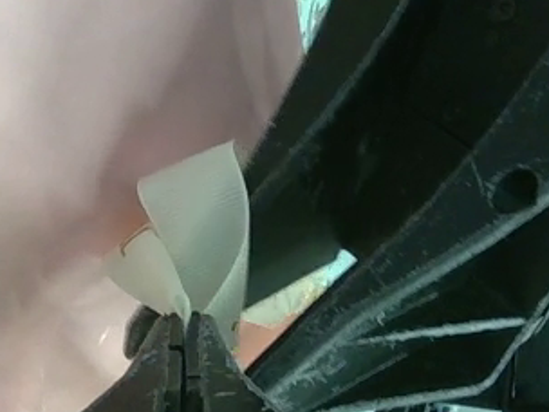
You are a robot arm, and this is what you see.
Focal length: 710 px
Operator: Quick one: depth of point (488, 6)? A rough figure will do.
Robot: From where the picture was taken, point (488, 6) is about 15 cm away.
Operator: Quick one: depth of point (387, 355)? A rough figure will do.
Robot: From where the picture was taken, point (387, 355) is about 17 cm away.
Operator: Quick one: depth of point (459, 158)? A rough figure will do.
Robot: From where the picture was taken, point (459, 158) is about 15 cm away.
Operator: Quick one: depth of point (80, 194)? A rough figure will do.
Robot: From where the picture was taken, point (80, 194) is about 16 cm away.
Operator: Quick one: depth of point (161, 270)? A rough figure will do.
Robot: From where the picture was taken, point (161, 270) is about 16 cm away.
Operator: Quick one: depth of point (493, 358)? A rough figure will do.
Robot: From where the picture was taken, point (493, 358) is about 17 cm away.
